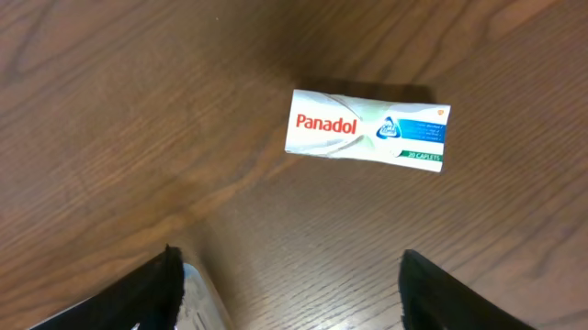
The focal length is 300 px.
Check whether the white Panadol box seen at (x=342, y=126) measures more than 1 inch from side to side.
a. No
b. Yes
b
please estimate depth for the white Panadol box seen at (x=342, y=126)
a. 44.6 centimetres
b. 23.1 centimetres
b
